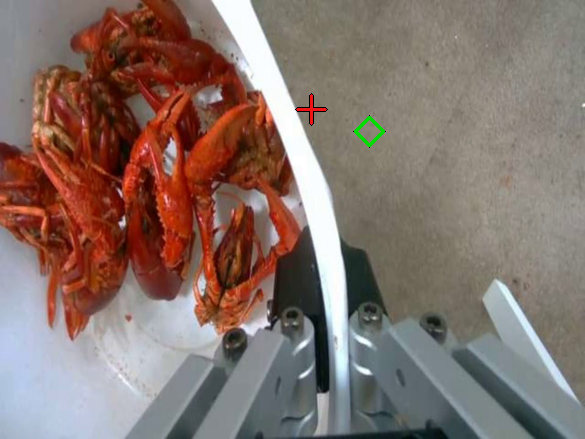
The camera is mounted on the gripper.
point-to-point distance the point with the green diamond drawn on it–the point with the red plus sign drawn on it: 13.7 centimeters
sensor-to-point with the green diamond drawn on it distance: 65.5 centimeters
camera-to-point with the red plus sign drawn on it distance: 67.6 centimeters
